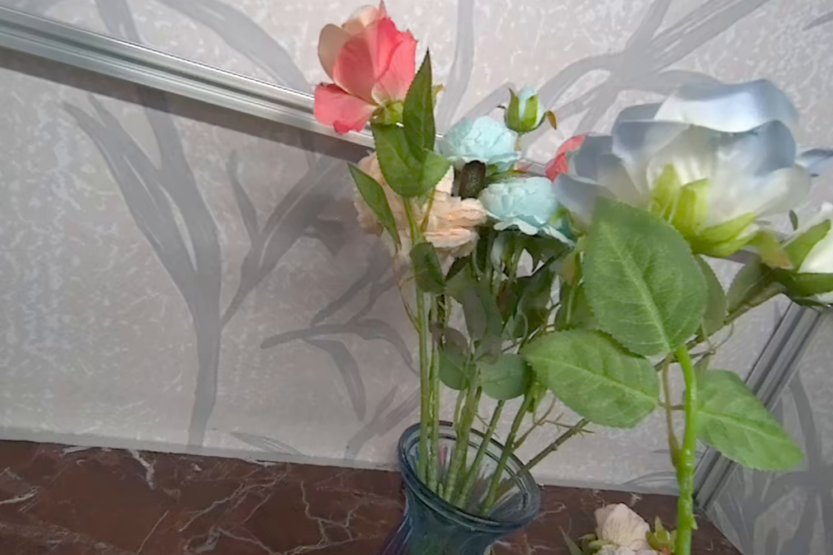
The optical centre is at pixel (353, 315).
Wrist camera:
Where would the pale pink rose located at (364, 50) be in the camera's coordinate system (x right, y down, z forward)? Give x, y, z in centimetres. 0.7, -15.3, 33.8
